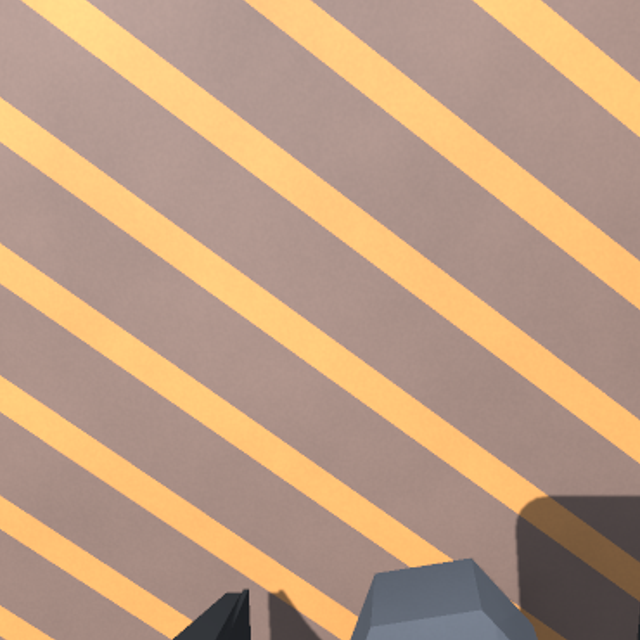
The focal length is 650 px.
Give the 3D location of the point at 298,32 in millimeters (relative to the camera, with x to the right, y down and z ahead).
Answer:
(-4, -54, 129)

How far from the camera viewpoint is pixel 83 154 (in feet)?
0.45

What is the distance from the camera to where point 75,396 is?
14.6 centimetres

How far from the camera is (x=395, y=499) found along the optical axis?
14.0cm

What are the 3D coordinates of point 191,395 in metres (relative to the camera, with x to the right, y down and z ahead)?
(-0.028, 0.016, 0.142)

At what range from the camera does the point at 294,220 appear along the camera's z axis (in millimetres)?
134

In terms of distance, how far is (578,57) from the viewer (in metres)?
0.12

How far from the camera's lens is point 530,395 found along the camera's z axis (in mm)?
133

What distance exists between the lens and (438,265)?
13.1 centimetres

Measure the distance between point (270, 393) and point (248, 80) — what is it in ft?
0.20

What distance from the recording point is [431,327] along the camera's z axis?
0.438 ft

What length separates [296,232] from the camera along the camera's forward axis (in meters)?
0.13

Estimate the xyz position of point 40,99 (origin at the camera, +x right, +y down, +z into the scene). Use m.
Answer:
(-0.054, -0.043, 0.137)
